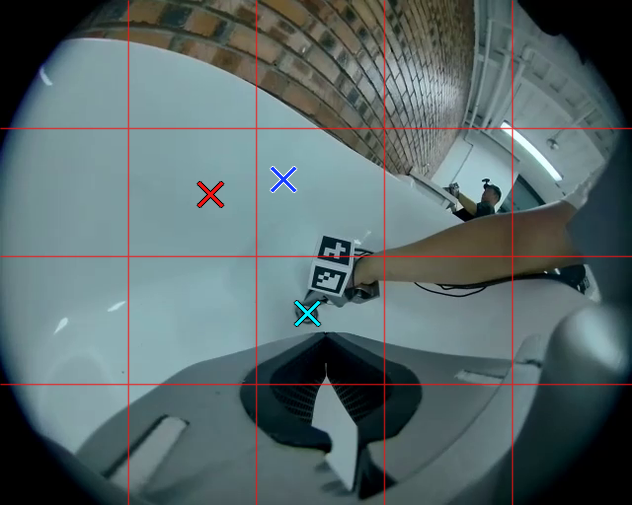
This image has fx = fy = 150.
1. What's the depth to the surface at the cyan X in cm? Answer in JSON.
{"answer_cm": 38}
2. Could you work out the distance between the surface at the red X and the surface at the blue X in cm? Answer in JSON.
{"answer_cm": 17}
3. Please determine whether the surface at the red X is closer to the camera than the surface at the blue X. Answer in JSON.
{"answer": true}
